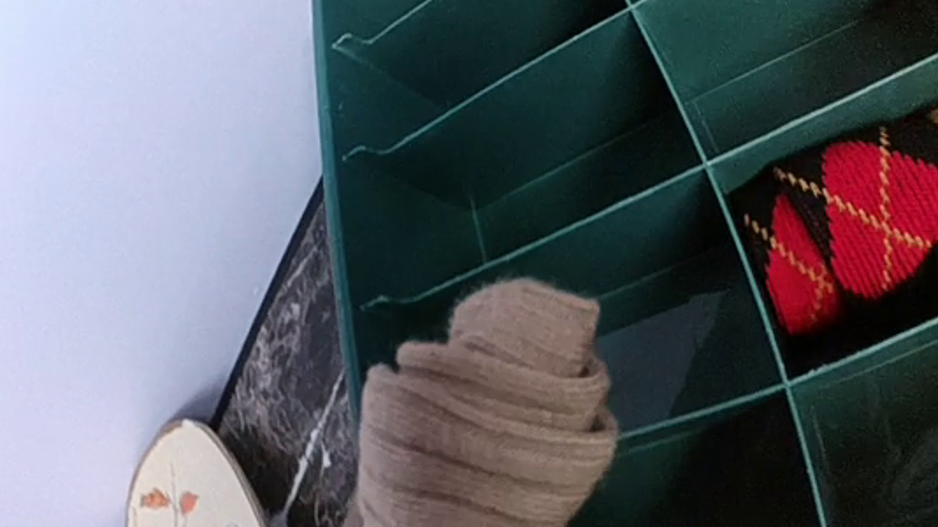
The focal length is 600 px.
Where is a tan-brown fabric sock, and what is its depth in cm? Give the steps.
Position in the image: (487, 440)
Endpoints: (358, 471), (581, 504)
Size in the image = √((581 - 358)² + (504 - 471)²) = 225 px
Real size ≈ 3.3 cm
Distance = focal length · real size / size in the image = 600 · 3.3 / 225 = 8.8 cm
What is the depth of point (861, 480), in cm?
15.4
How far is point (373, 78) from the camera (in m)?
0.248
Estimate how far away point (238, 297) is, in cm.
37.1
